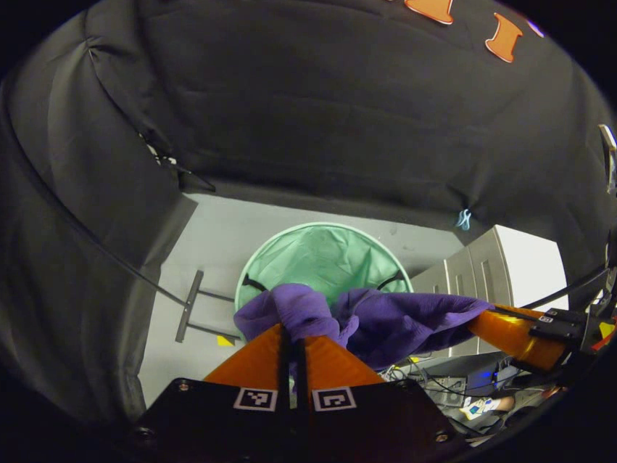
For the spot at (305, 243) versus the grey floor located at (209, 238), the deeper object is the grey floor located at (209, 238).
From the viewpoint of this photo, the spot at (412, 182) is 0.876 m away.
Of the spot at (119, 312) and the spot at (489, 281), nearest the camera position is the spot at (489, 281).
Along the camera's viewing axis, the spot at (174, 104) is 0.558 m out.
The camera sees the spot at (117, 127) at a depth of 0.469 m.
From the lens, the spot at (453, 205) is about 0.940 m away.
